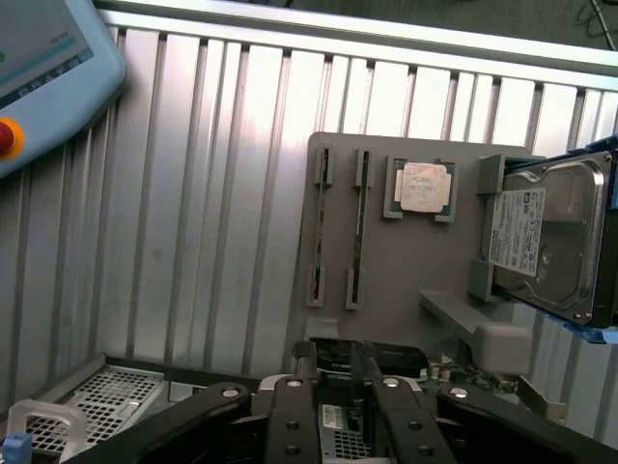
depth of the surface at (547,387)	373 mm
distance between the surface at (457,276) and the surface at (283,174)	191 mm
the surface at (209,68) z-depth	361 mm
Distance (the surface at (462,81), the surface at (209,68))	240 mm
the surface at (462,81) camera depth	355 mm
